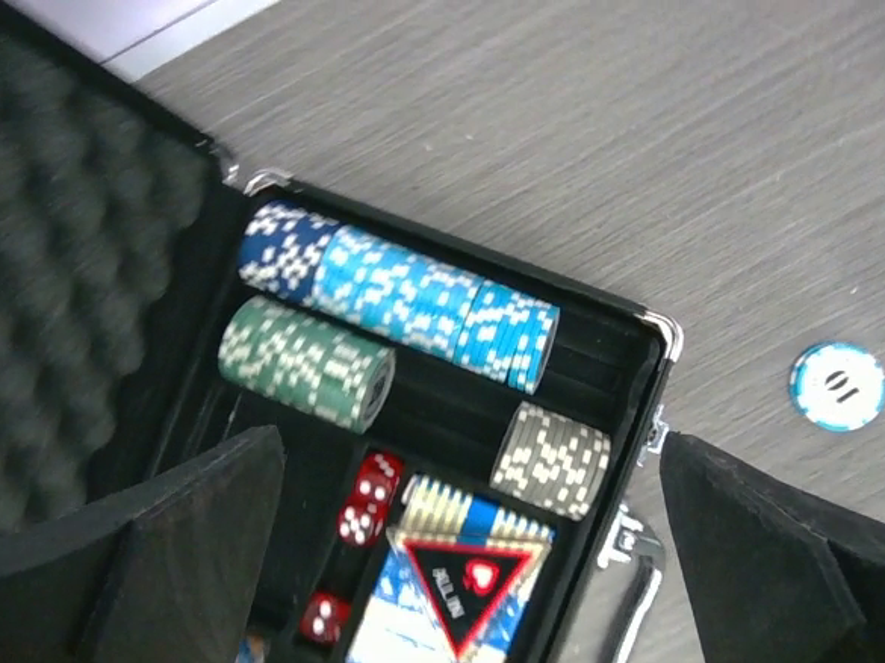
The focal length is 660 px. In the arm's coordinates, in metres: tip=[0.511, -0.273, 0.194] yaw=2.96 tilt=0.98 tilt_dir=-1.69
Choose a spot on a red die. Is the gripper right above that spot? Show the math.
Red die: at (322, 621)
Spot straight below the gripper: (498, 438)
Offset right in the picture ≈ -0.079 m
Offset up in the picture ≈ -0.082 m
Picture right, in the arm's axes = (cos(yaw), sin(yaw)) = (cos(2.96), sin(2.96)) = (-0.984, 0.181)
Picture up, in the arm's axes = (-sin(yaw), cos(yaw)) = (-0.181, -0.984)
Move = offset right · picture right + offset up · picture up = -0.079 · (-0.984, 0.181) + (-0.082) · (-0.181, -0.984) = (0.093, 0.066) m
New position = tip + move = (0.511, -0.273) + (0.093, 0.066) = (0.604, -0.207) m
Length of the move = √(0.093² + 0.066²) = 0.114 m
Lined up (within 0.02 m)? 0.114 ≥ 0.02, so no
